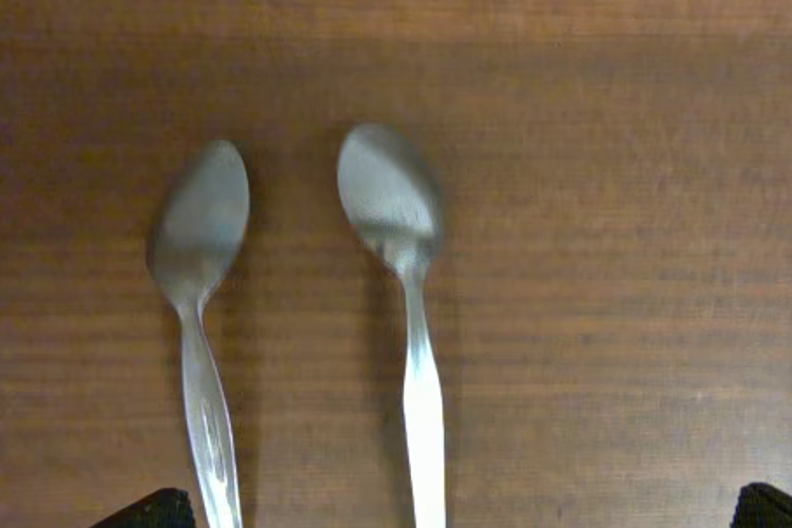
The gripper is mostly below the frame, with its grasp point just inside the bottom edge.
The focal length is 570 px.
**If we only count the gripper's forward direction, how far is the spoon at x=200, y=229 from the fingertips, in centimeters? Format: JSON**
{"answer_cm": 6.7}

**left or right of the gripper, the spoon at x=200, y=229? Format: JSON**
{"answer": "left"}

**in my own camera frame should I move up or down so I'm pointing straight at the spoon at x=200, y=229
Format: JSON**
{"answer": "up"}

